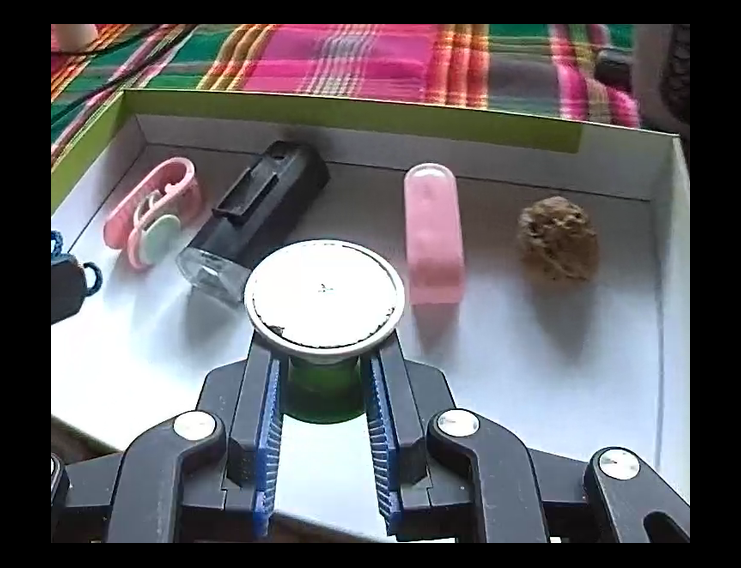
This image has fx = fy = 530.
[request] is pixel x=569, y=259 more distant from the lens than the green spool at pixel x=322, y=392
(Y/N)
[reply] Y
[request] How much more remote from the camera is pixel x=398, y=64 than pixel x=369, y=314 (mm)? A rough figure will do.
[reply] 149 mm
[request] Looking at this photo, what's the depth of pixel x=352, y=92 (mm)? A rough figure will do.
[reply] 250 mm
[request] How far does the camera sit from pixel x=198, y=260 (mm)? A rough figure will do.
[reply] 172 mm
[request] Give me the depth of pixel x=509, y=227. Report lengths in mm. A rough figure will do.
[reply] 192 mm
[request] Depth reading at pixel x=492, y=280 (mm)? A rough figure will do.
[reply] 181 mm
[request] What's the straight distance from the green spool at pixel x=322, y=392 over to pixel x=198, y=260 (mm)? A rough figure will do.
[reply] 84 mm
